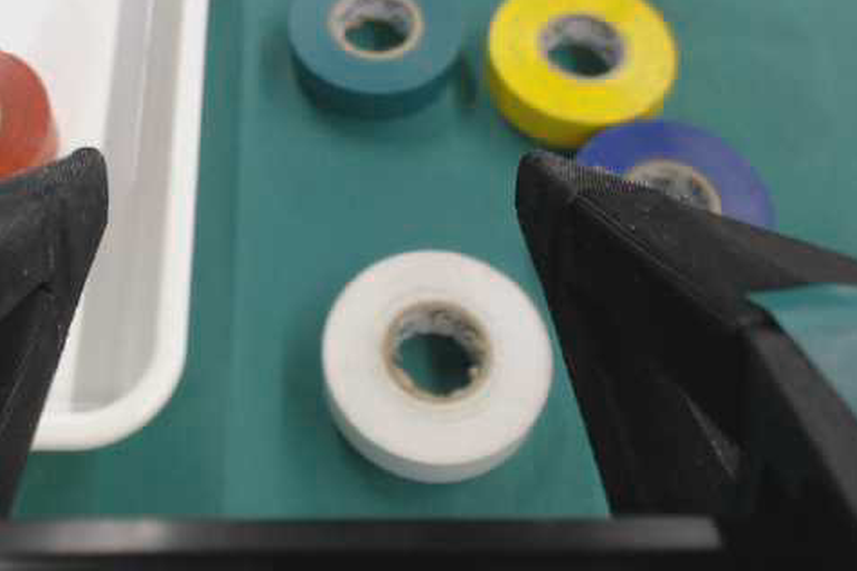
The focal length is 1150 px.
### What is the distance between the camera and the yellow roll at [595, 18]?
18.6in

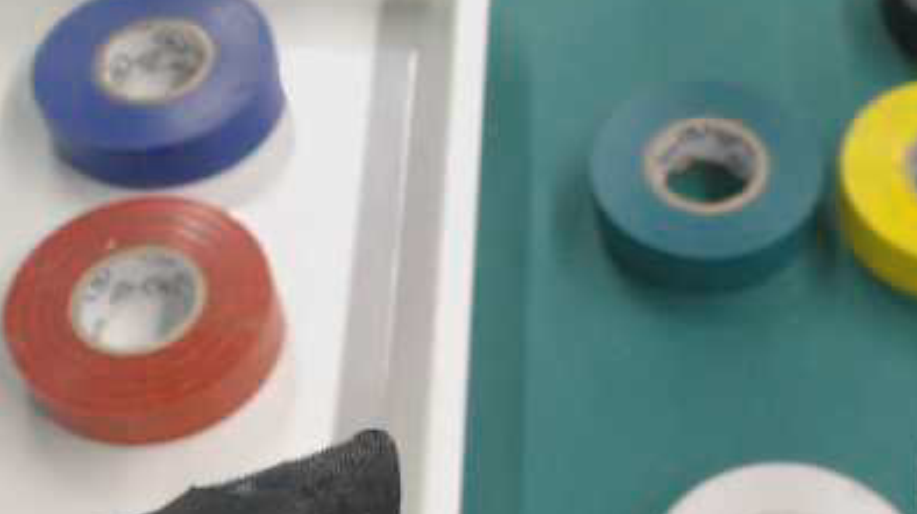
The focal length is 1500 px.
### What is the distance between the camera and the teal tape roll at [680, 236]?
17.5in

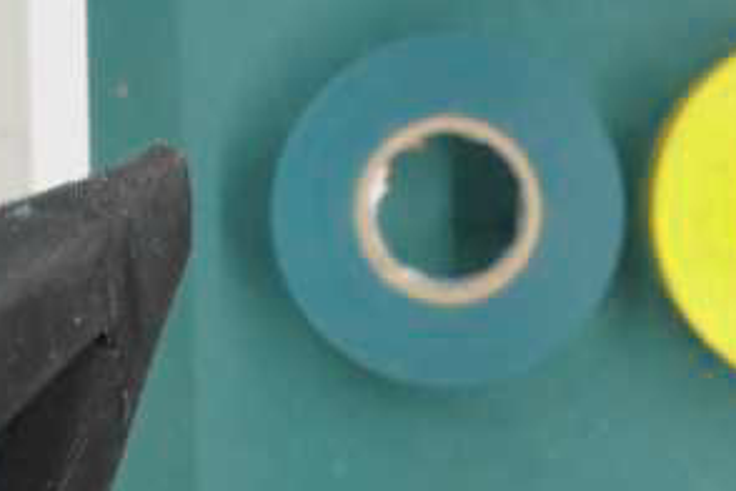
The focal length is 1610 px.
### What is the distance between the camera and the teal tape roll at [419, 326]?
13.1in

